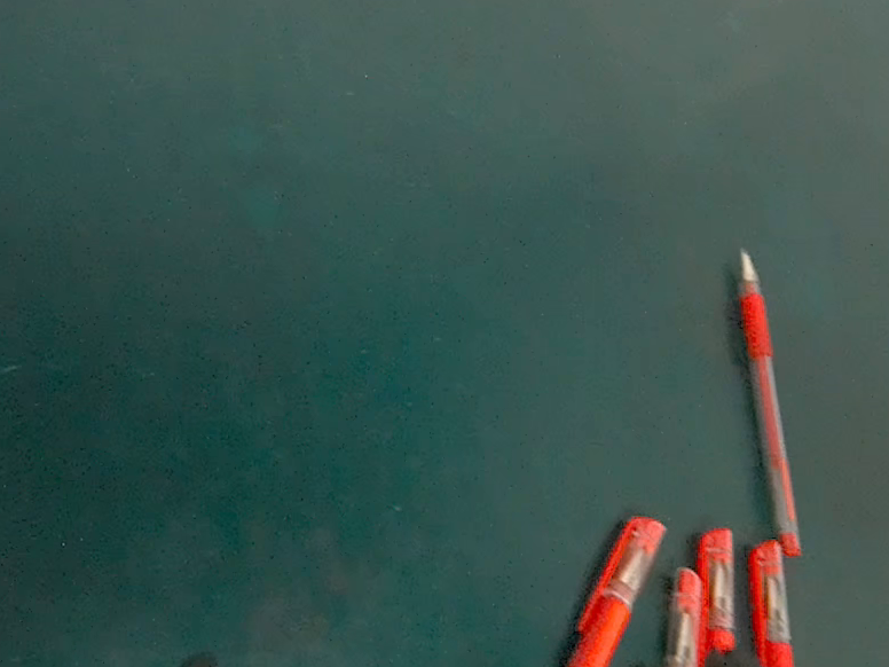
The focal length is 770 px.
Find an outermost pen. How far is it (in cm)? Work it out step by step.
Pixel: (746, 295)
Endpoints: (744, 252), (791, 556)
Apparent span = sqrt((791 - 744)**2 + (556 - 252)**2) = 308 px
Physical span ~ 13.3 cm
Depth = focal length * physical span / apparent span = 770 * 13.3 / 308 = 33.2 cm
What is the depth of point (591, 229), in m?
0.33
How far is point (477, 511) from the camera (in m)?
0.25
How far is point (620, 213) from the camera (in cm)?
34.8
